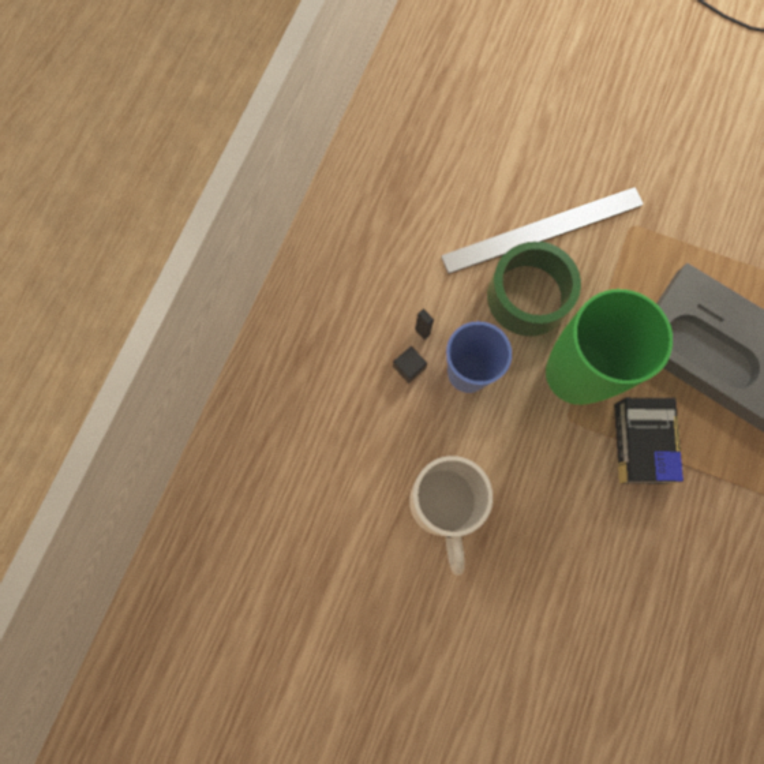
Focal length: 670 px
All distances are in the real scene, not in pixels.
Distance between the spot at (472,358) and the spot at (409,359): 0.075 m
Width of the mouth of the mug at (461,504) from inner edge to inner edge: 0.066 m
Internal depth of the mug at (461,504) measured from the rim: 0.089 m
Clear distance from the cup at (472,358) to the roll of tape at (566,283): 0.039 m
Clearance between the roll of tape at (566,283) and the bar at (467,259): 0.010 m
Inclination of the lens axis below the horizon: 77°
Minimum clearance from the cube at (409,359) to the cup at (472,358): 0.021 m
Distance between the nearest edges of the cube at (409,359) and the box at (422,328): 0.021 m
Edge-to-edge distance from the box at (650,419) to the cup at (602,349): 0.011 m
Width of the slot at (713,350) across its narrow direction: 0.049 m
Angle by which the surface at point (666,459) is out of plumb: 90°
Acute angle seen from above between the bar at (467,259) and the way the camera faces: 68°
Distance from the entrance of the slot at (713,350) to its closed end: 0.018 m
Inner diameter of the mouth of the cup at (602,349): 0.084 m
